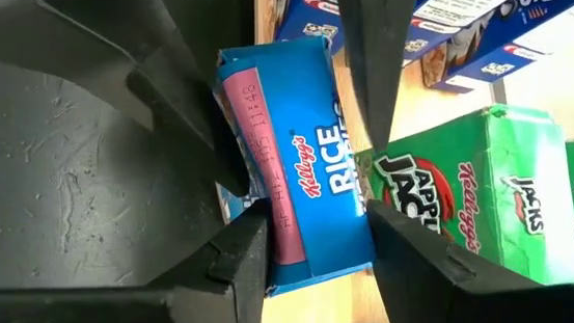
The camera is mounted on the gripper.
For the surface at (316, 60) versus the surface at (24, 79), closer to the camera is the surface at (316, 60).
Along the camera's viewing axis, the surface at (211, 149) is 3.8 in out.
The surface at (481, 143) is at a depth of 4.9 in.
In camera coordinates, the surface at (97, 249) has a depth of 8.7 in.
